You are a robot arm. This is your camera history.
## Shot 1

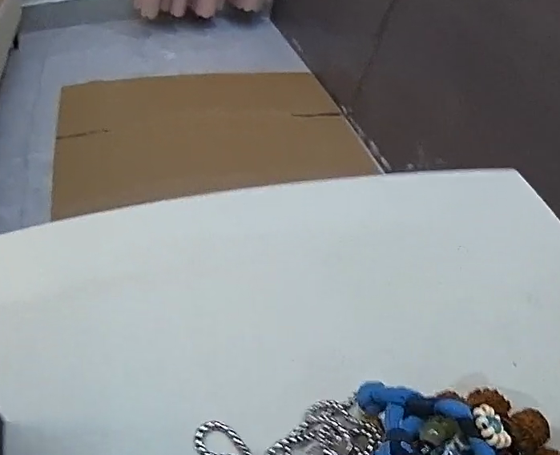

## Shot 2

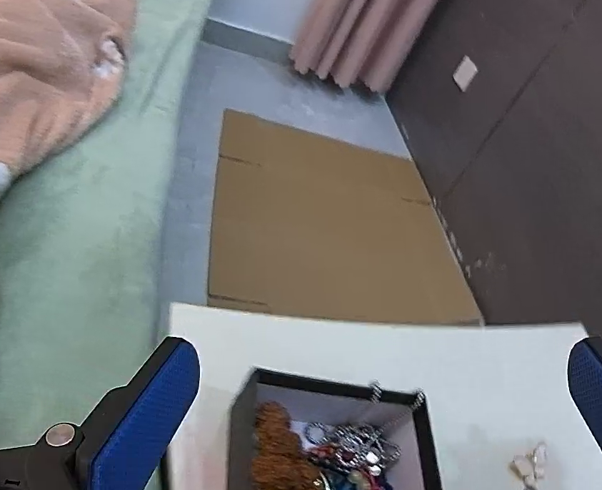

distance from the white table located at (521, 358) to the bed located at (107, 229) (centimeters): 38.3
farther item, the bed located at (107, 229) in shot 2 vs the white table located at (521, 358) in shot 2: white table
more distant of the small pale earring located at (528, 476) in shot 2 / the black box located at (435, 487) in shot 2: small pale earring
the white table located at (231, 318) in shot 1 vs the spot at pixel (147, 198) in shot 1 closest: white table located at (231, 318) in shot 1
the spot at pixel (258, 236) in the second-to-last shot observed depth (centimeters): 22.0
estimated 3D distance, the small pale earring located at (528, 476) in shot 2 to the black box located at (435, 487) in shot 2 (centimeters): 14.1
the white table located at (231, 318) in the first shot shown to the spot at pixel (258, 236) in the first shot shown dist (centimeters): 4.6
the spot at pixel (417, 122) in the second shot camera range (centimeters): 152.3
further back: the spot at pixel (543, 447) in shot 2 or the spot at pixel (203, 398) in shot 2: spot at pixel (543, 447) in shot 2
